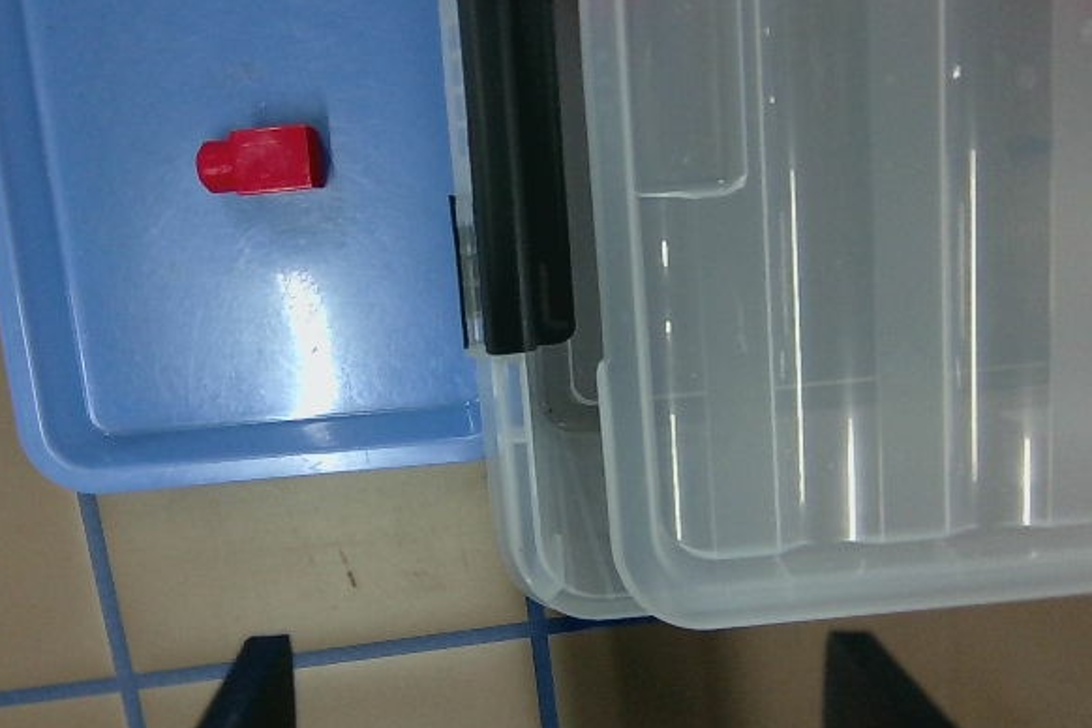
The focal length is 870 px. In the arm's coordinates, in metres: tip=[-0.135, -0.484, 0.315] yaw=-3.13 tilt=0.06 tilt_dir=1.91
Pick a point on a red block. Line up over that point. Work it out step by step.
Red block: pixel (263, 160)
Where the gripper would land: (523, 425)
Offset right in the image ≈ -0.121 m
Offset up in the image ≈ 0.097 m
Image right, in the arm's axes = (cos(yaw), sin(yaw)) = (cos(-3.13), sin(-3.13)) = (-1.000, -0.012)
Image up, in the arm's axes = (-sin(yaw), cos(yaw)) = (0.012, -1.000)
Move = offset right × image right + offset up × image up = -0.121 × (-1.000, -0.012) + 0.097 × (0.012, -1.000) = (0.122, -0.096) m
Goal = tip + move = (-0.135, -0.484) + (0.122, -0.096) = (-0.013, -0.580) m
Distance to move = √(0.122² + (-0.096)²) = 0.155 m
Lined up to begin with (within 0.02 m)? 0.155 ≥ 0.02, so no
